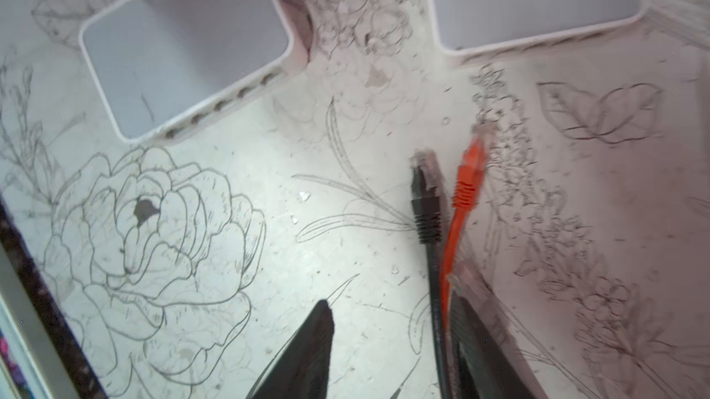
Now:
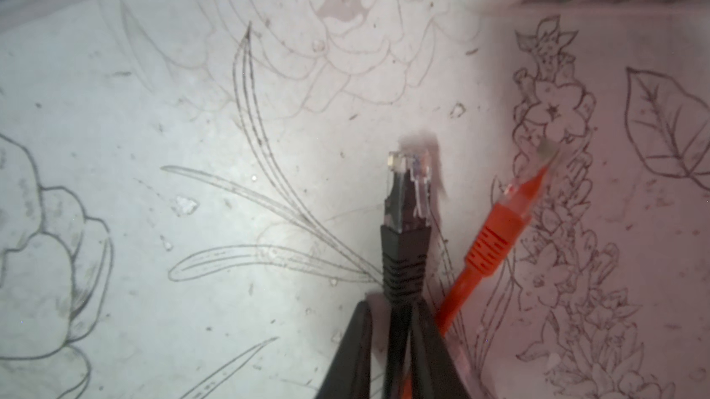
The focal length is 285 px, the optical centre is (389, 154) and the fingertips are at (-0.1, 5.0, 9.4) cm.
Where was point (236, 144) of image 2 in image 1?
[329, 157]
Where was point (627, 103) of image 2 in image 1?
[541, 101]
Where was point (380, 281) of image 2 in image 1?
[416, 229]
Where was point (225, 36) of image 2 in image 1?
[321, 104]
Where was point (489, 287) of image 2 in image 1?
[484, 225]
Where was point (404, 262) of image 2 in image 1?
[426, 216]
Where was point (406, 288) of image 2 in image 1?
[430, 232]
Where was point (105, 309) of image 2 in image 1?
[261, 265]
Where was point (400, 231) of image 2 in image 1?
[421, 198]
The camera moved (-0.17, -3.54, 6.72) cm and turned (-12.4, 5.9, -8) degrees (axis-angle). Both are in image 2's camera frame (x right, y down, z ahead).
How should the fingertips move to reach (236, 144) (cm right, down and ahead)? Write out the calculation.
Same point in image 1: (329, 157)
Lens distortion: small
Without the rotation = (329, 157) rotated by (12.4, -5.9, 8) degrees = (300, 83)
Disparity in x = 300 - 236 = 64 px
Pixels from centre = 300 - 389 = -89 px
Depth = (focal length * move right - pixels from centre * move ahead) / disparity = (285 * (-0.17) - (-89) * 6.72) / 64 = (-48.45 - (-598.08)) / 64 = 549.63 / 64 = 8.6 cm
Right of the camera = (x - centre x) * depth / focal length = (236 - 389) * 8.6 / 285 = -4.6 cm
Down from the camera = (y - centre y) * depth / focal length = (144 - 154) * 8.6 / 285 = -0.3 cm
From the fingertips = (right, down, depth) - fingertips = (-4.6, -0.3, 8.6) - (-0.1, 5.0, 9.4) = (-4.5, -5.3, -0.8) cm
Between the fingers? no
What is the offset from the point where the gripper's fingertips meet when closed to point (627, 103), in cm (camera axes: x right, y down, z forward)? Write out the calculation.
Same point in image 1: (541, 101)
Lens distortion: small
Without the rotation = (541, 101) rotated by (12.4, -5.9, 8) degrees = (523, 59)
Disparity in x = 523 - 627 = -104 px
Pixels from centre = 523 - 389 = 134 px
Depth = (focal length * move right - pixels from centre * move ahead) / disparity = (285 * (-0.17) - 134 * 6.72) / (-104) = (-48.45 - 900.48) / (-104) = -948.93 / (-104) = 9.1 cm
Right of the camera = (x - centre x) * depth / focal length = (627 - 389) * 9.1 / 285 = 7.6 cm
Down from the camera = (y - centre y) * depth / focal length = (103 - 154) * 9.1 / 285 = -1.6 cm
From the fingertips = (right, down, depth) - fingertips = (7.6, -1.6, 9.1) - (-0.1, 5.0, 9.4) = (7.7, -6.6, -0.3) cm
Between the fingers? no
